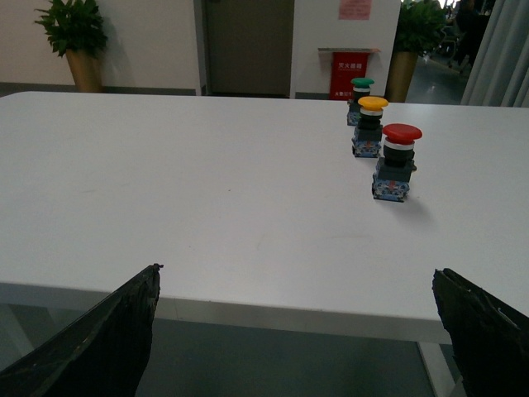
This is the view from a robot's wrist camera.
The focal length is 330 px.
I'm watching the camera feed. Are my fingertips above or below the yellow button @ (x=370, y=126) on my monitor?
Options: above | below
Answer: below
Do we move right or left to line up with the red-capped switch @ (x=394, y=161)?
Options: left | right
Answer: right
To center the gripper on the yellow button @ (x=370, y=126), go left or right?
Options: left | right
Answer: right
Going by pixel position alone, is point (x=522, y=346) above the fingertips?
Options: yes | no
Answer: no
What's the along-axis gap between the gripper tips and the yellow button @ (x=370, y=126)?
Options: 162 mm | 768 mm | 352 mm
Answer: 352 mm
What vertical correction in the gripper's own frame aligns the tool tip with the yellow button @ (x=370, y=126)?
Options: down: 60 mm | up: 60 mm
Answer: down: 60 mm
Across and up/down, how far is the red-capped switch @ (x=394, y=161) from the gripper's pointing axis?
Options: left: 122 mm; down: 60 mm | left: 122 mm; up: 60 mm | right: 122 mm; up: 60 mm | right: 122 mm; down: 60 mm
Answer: right: 122 mm; down: 60 mm
